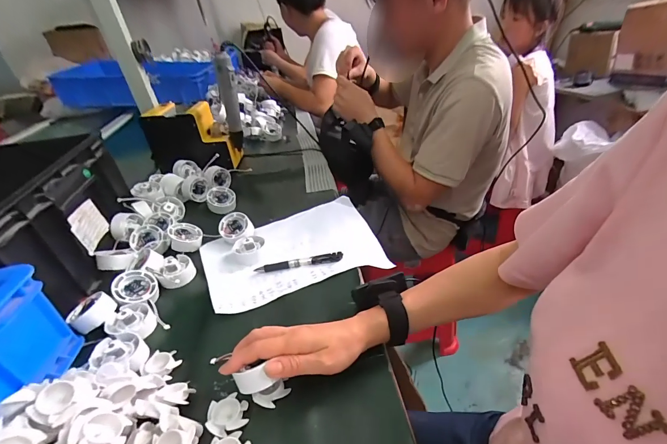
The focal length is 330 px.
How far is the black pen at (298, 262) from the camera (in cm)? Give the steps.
Opposite edges: (255, 270), (342, 256)
Real size across the view ≈ 14.2 cm
Size in pixels = sqrt((342 - 255)^2 + (270 - 256)^2) = 88 px
Distance from the camera = focal length * real size / size in pixels = 330 * 14.2 / 88 = 53.2 cm
